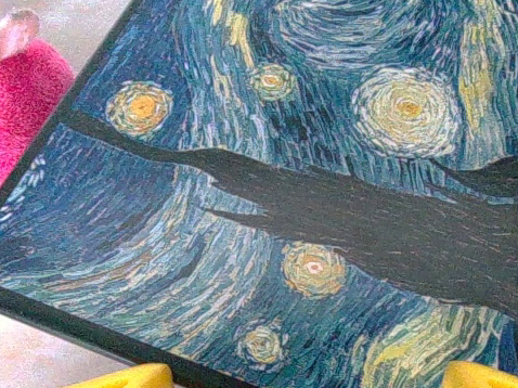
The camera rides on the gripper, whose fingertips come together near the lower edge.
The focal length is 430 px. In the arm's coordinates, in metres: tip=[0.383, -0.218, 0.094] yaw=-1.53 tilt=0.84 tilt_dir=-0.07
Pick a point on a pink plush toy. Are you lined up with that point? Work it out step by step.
Pink plush toy: pixel (17, 78)
Where the gripper would land, going straight down: (306, 386)
Error right in the image ≈ -0.097 m
Error up in the image ≈ 0.098 m
Image right, in the arm's axes = (cos(yaw), sin(yaw)) = (cos(-1.53), sin(-1.53)) = (0.041, -0.999)
Image up, in the arm's axes = (-sin(yaw), cos(yaw)) = (0.999, 0.041)
Move = error right × image right + error up × image up = -0.097 × (0.041, -0.999) + 0.098 × (0.999, 0.041) = (0.094, 0.101) m
New position = tip + move = (0.383, -0.218) + (0.094, 0.101) = (0.477, -0.117) m
Distance to move = √(0.094² + 0.101²) = 0.138 m
Lined up (within 0.02 m)? 0.138 ≥ 0.02, so no
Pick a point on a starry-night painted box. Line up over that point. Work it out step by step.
Starry-night painted box: pixel (313, 186)
Where the gripper would land, going straight down: (306, 386)
Error right in the image ≈ 0.001 m
Error up in the image ≈ 0.048 m
Image right, in the arm's axes = (cos(yaw), sin(yaw)) = (cos(-1.53), sin(-1.53)) = (0.041, -0.999)
Image up, in the arm's axes = (-sin(yaw), cos(yaw)) = (0.999, 0.041)
Move = error right × image right + error up × image up = 0.001 × (0.041, -0.999) + 0.048 × (0.999, 0.041) = (0.048, 0.001) m
New position = tip + move = (0.383, -0.218) + (0.048, 0.001) = (0.431, -0.217) m
Distance to move = √(0.048² + 0.001²) = 0.048 m
Lined up before the move (within 0.02 m)? 0.048 ≥ 0.02, so no
